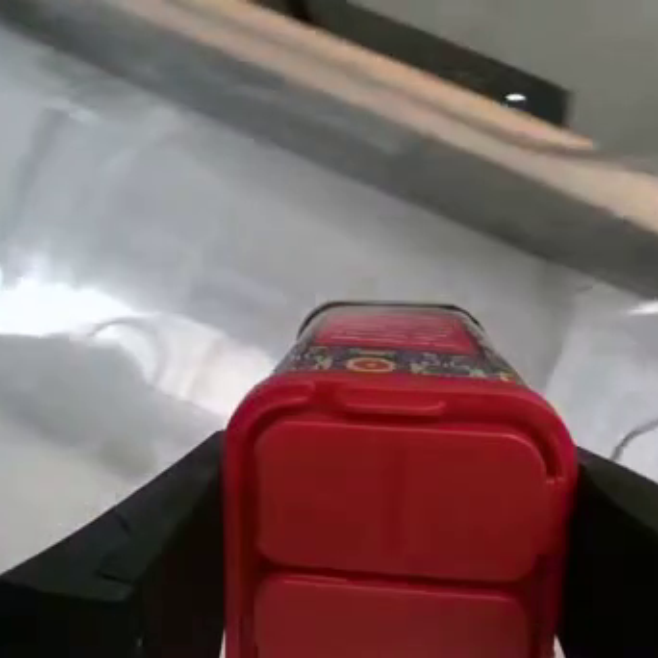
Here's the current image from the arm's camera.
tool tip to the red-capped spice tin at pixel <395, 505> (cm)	3
